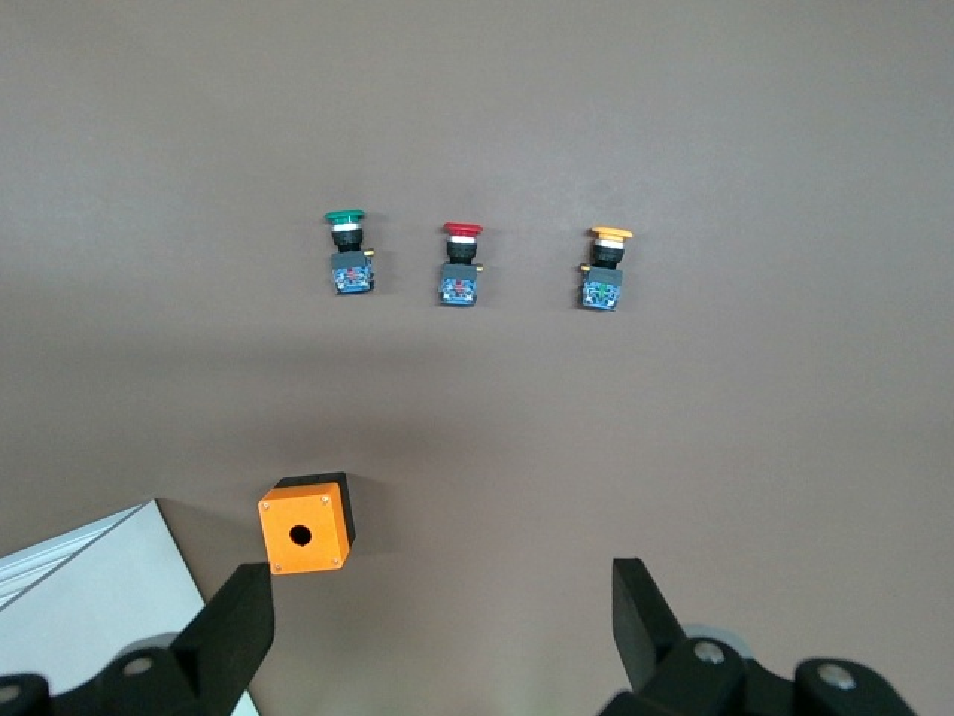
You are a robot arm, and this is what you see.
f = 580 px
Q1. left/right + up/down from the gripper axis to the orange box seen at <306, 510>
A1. 15.4 cm to the left / 13.0 cm down

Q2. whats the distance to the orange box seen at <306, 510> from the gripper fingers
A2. roughly 43.1 cm

